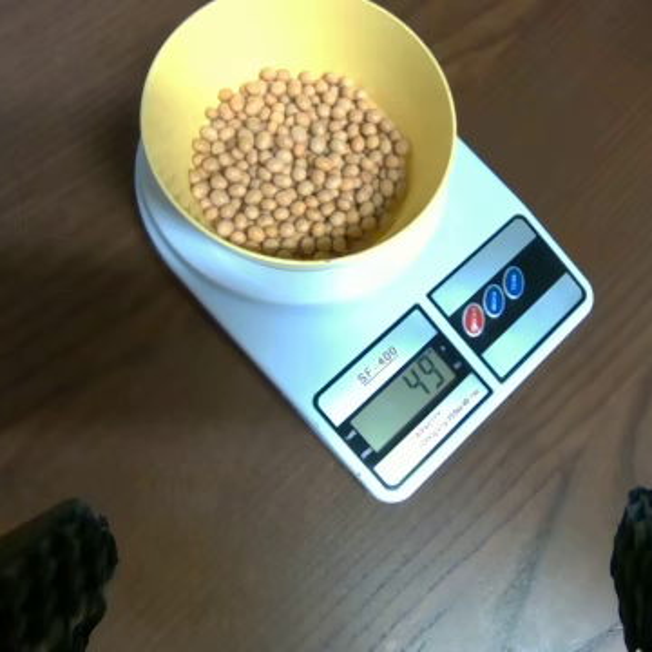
<question>How far in front of the end effector tip, along its axis, is the white rectangular digital scale at (308, 335), in inches?</question>
<answer>Around 6.5 inches forward.</answer>
<question>How far above or below the gripper's pointing line does the small round pale-yellow bowl at (178, 87) sit in the in-hand camera, in inches?</question>
<answer>2.2 inches up relative to the gripper axis.</answer>
<question>how much left or right till im lined up with the small tan beans at (299, 163)
Use inches.</question>
<answer>Maybe 1.1 inches left.</answer>
